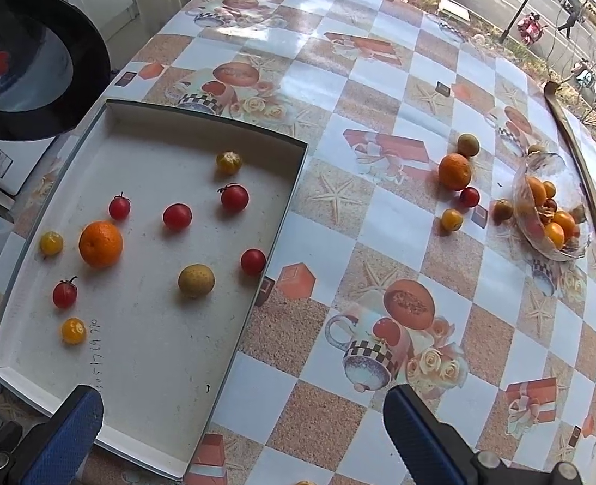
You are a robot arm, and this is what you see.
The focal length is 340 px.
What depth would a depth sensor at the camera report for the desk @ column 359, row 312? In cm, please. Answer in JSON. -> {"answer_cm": 27.4}
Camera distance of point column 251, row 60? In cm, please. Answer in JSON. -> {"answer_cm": 35.2}
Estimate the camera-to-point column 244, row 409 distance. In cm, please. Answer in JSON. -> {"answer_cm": 23.8}
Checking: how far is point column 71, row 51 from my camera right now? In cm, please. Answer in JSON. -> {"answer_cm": 44.9}
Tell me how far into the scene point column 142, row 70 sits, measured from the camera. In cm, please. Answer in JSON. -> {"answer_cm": 33.7}
